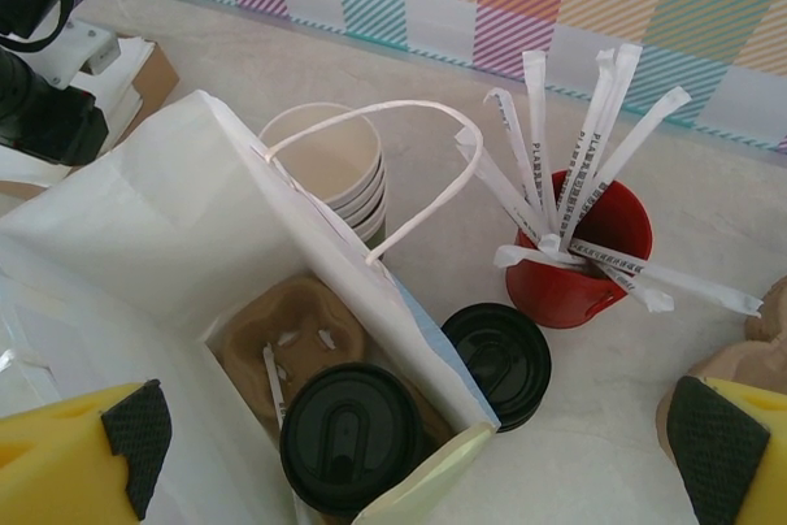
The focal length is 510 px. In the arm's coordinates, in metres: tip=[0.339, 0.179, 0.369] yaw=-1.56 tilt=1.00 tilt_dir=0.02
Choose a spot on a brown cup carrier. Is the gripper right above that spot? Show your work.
Brown cup carrier: pixel (786, 355)
Going straight down, the gripper lands at: (422, 460)
Error right in the image ≈ 0.258 m
Error up in the image ≈ 0.082 m
Image right, in the arm's axes = (cos(yaw), sin(yaw)) = (cos(-1.56), sin(-1.56)) = (0.011, -1.000)
Image up, in the arm's axes = (-sin(yaw), cos(yaw)) = (1.000, 0.011)
Move = error right × image right + error up × image up = 0.258 × (0.011, -1.000) + 0.082 × (1.000, 0.011) = (0.085, -0.257) m
Target = tip + move = (0.339, 0.179) + (0.085, -0.257) = (0.424, -0.078) m
Distance to move = √(0.085² + (-0.257)²) = 0.271 m
Lined up (within 0.02 m)? 0.271 ≥ 0.02, so no
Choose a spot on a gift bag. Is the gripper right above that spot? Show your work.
Gift bag: pixel (127, 264)
Going straight down, the gripper lands at: (422, 460)
Error right in the image ≈ -0.171 m
Error up in the image ≈ 0.111 m
Image right, in the arm's axes = (cos(yaw), sin(yaw)) = (cos(-1.56), sin(-1.56)) = (0.011, -1.000)
Image up, in the arm's axes = (-sin(yaw), cos(yaw)) = (1.000, 0.011)
Move = error right × image right + error up × image up = -0.171 × (0.011, -1.000) + 0.111 × (1.000, 0.011) = (0.109, 0.172) m
Target = tip + move = (0.339, 0.179) + (0.109, 0.172) = (0.448, 0.351) m
Distance to move = √(0.109² + 0.172²) = 0.204 m
Lined up (within 0.02 m)? 0.204 ≥ 0.02, so no
